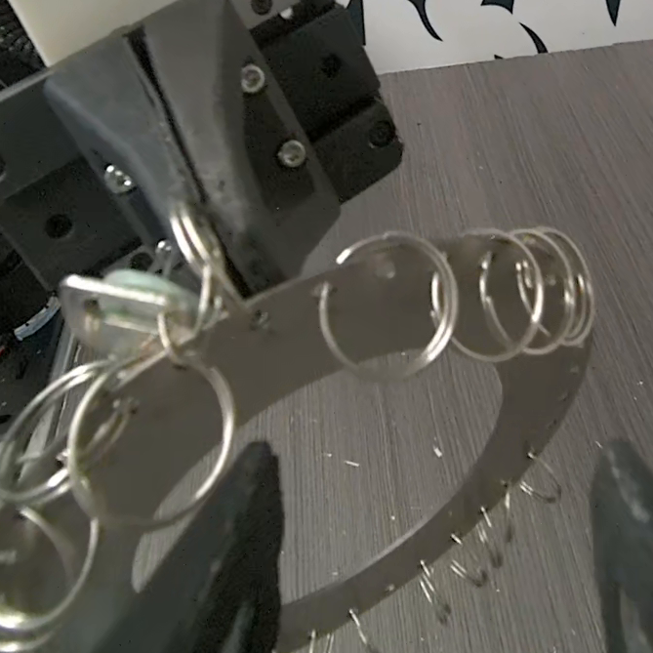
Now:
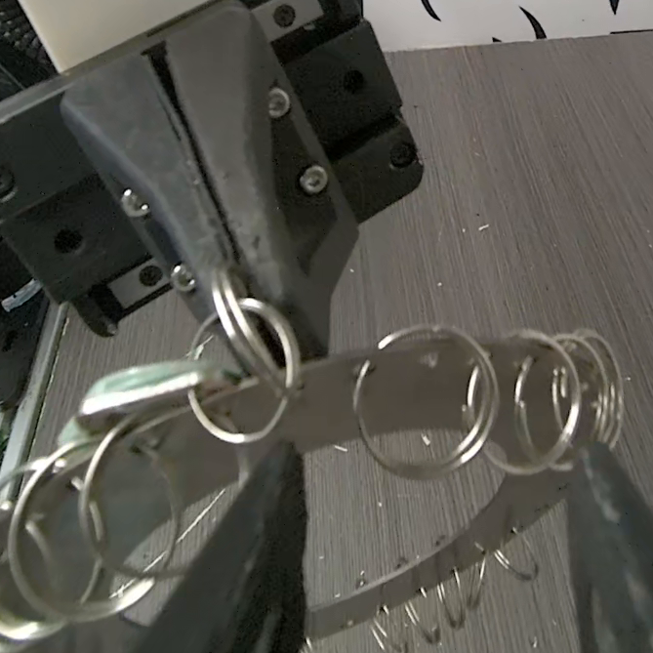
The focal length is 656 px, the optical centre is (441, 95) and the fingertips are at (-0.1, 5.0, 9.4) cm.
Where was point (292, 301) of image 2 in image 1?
[254, 235]
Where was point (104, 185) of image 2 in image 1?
[89, 164]
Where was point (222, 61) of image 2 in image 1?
[194, 32]
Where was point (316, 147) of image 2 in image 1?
[294, 124]
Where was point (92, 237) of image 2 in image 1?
[81, 222]
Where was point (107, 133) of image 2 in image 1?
[86, 105]
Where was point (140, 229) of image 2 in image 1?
[125, 207]
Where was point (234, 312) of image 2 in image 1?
[192, 238]
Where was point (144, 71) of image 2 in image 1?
[123, 50]
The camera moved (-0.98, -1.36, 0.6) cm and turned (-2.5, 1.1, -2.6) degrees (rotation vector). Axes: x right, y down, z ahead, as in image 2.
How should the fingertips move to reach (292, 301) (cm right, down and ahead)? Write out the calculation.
Match in image 1: (254, 235)
Lens distortion: small
With the camera's turn undone = (254, 235) rotated by (2.5, -1.1, 2.6) degrees = (236, 197)
Parallax in y = 197 - 301 = -104 px
Pixels from centre = 197 - 95 = 102 px
Depth = (focal length × move down - pixels from centre × move ahead) / parallax = (656 × (-1.36) - 102 × 0.6) / (-104) = (-892.16 - 61.2) / (-104) = -953.36 / (-104) = 9.2 cm
Right of the camera ≈ -2.1 cm
Down from the camera ≈ 2.7 cm
From the fingertips = (right, down, depth) - fingertips = (-2.1, 2.7, 9.2) - (-0.1, 5.0, 9.4) = (-2.0, -2.3, -0.2) cm
Between the fingers? no
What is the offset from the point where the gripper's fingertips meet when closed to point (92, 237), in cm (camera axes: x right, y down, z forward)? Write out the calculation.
Match in image 1: (81, 222)
Lens distortion: small
With the camera's turn undone = (81, 222) rotated by (2.5, -1.1, 2.6) degrees = (62, 177)
Parallax in y = 177 - 237 = -60 px
Pixels from centre = 177 - 95 = 82 px
Depth = (focal length × move down - pixels from centre × move ahead) / parallax = (656 × (-1.36) - 82 × 0.6) / (-60) = (-892.16 - 49.2) / (-60) = -941.36 / (-60) = 15.7 cm
Right of the camera ≈ -8.3 cm
Down from the camera ≈ 3.2 cm
From the fingertips = (right, down, depth) - fingertips = (-8.3, 3.2, 15.7) - (-0.1, 5.0, 9.4) = (-8.2, -1.8, 6.3) cm
Between the fingers? no
